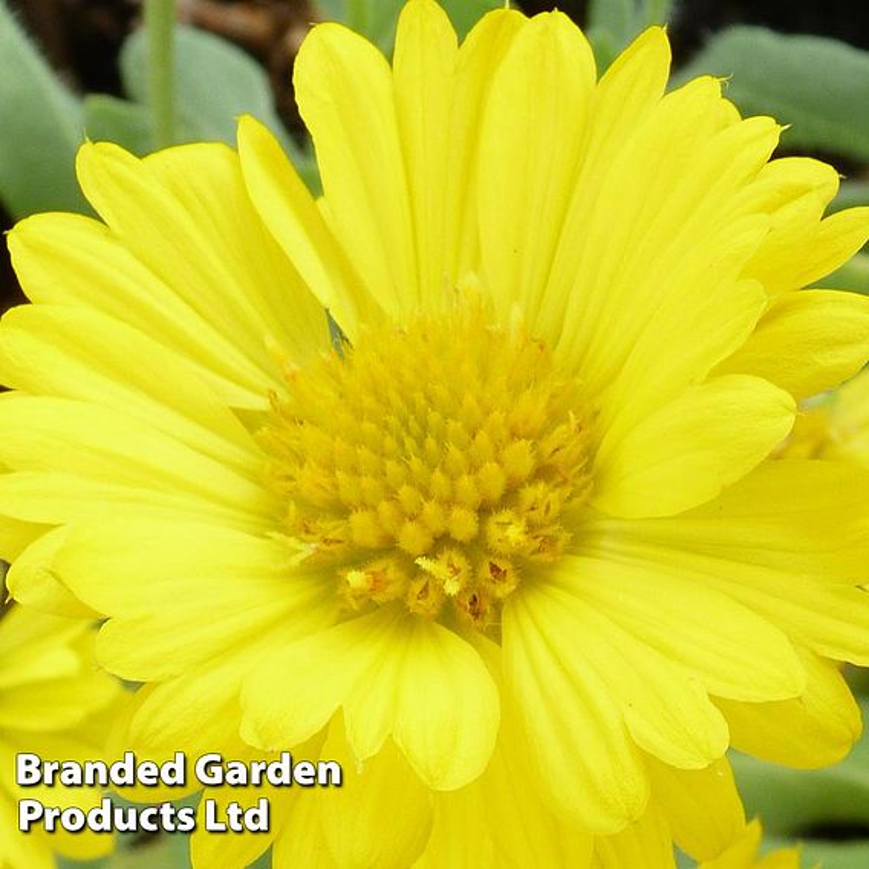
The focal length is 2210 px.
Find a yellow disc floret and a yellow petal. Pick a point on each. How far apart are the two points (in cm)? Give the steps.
Yellow disc floret: at (432, 462), depth ≈ 17.7 cm
Yellow petal: at (663, 251), depth ≈ 16.4 cm
Offset in the image plane ≈ 2.3 cm
Depth offset = 17.7 - 16.4 = 1.3 cm
Straight-line distance = √(offset in the image plane² + depth offset²) = √(2.3² + 1.3²) = 2.6 cm
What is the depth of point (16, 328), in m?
0.168
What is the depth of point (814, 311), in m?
0.156
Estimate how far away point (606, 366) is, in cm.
17.2
